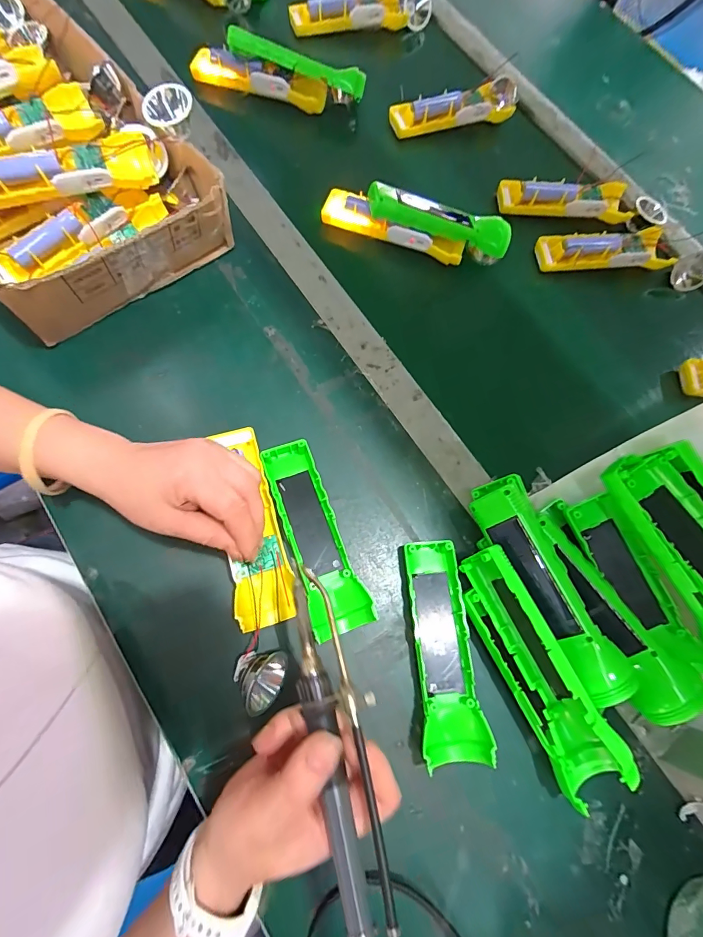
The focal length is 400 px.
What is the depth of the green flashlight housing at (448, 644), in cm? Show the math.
Opposite edges: (435, 540), (460, 763)
Real size ~ 17.9 cm
Size in pixels = sqrt((460 - 435)**2 + (763 - 540)**2) = 224 px
Distance from the camera = focal length * real size / size in pixels = 400 * 17.9 / 224 = 32.0 cm
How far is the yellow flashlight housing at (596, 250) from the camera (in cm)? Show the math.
Opposite edges: (535, 260), (677, 256)
Real size ~ 16.7 cm
Size in pixels = sqrt((677 - 535)**2 + (260 - 256)**2) = 142 px
Distance from the camera = focal length * real size / size in pixels = 400 * 16.7 / 142 = 47.0 cm
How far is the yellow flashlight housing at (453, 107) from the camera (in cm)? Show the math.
Opposite edges: (391, 128), (517, 95)
Real size ~ 16.9 cm
Size in pixels = sqrt((517 - 391)**2 + (128 - 95)**2) = 130 px
Distance from the camera = focal length * real size / size in pixels = 400 * 16.9 / 130 = 52.0 cm
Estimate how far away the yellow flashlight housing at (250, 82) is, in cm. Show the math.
Opposite edges: (191, 60), (327, 98)
Real size ~ 17.4 cm
Size in pixels = sqrt((327 - 191)**2 + (98 - 60)**2) = 141 px
Distance from the camera = focal length * real size / size in pixels = 400 * 17.4 / 141 = 49.4 cm
